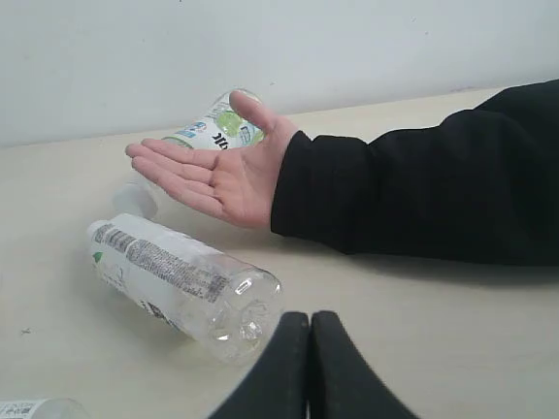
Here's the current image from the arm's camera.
How far does the label near <160, 267> lie from the point of view of this shot? A rough figure will do. Answer in a sentence.
Answer: The camera is 329 mm from the label near <160, 267>.
Would moving the gripper 400 mm in its pointing direction leave it still before the bottle near <216, 298>? Yes or no?
Answer: no
Tell me whether the bottle near <216, 298> is left or right of the end effector. Tell me briefly.
Answer: Left, that's it.
Left or right: which way must the jaws travel to line up with the label near <160, 267>? Answer in a sentence.
Answer: That's left.
